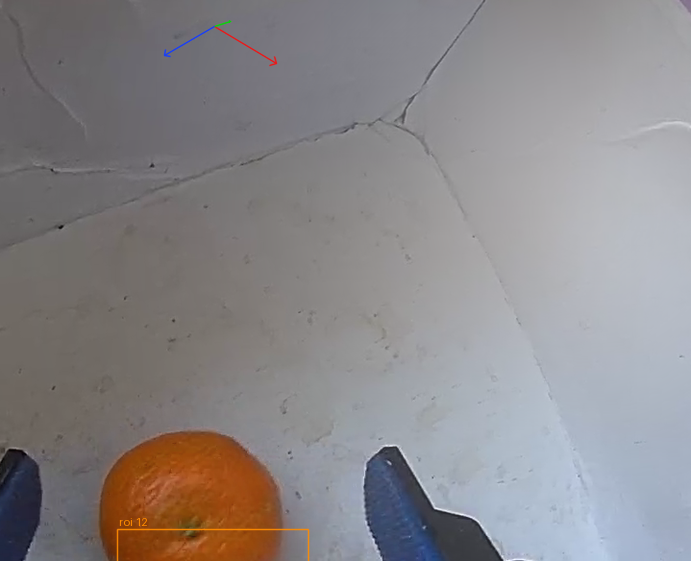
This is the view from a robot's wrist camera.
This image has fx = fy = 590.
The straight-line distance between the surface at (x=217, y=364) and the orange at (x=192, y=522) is two inches.
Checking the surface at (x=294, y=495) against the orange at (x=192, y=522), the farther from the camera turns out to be the surface at (x=294, y=495).
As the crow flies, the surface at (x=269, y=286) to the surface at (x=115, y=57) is three inches.
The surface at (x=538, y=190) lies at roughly six inches from the camera.
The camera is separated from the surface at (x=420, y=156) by eight inches.
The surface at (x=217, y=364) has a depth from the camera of six inches.
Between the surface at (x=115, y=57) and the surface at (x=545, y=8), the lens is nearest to the surface at (x=115, y=57).
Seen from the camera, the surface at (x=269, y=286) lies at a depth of six inches.
